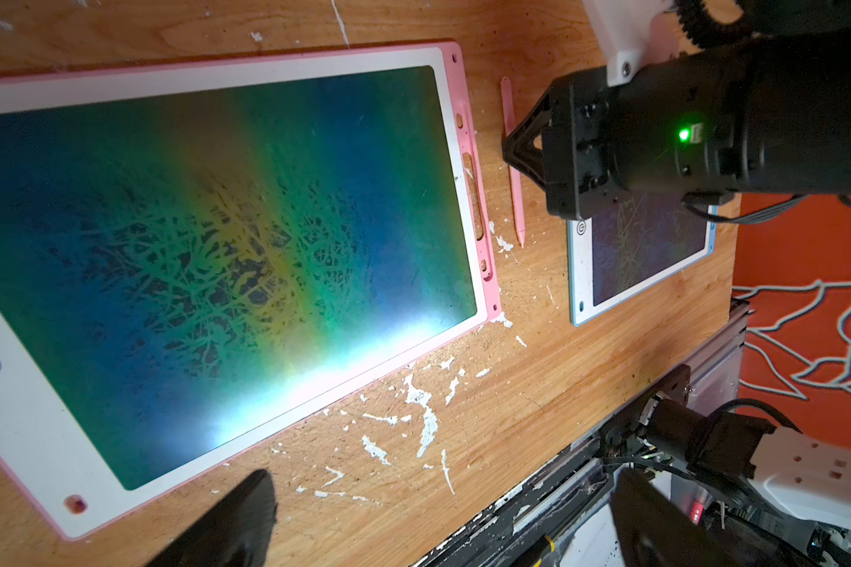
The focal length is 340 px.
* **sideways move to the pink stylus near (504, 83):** 1.8 in right
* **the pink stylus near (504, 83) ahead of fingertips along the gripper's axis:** 9.0 in
